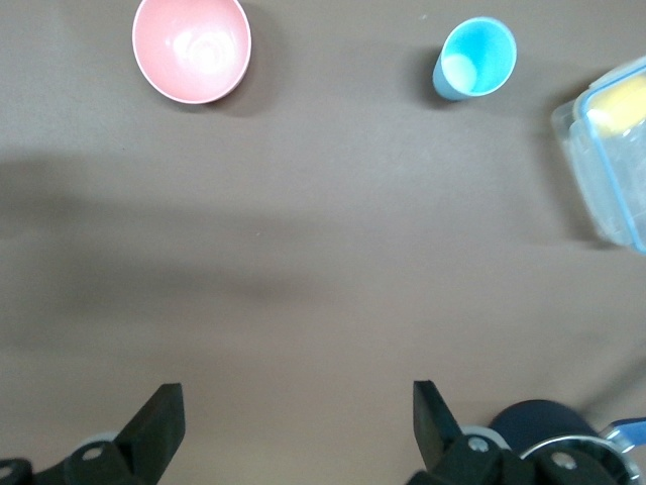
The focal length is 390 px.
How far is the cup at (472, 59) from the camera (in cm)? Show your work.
Real size ≈ 8.5 cm
Edges: (443, 47), (510, 75)
Size in the image = sqrt((510 - 443)^2 + (75 - 47)^2) = 73 px
Depth = focal length * real size / size in the image = 390 * 8.5 / 73 = 45.4 cm
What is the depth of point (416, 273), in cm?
53.1
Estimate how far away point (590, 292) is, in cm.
52.9
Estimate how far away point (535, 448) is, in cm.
45.6
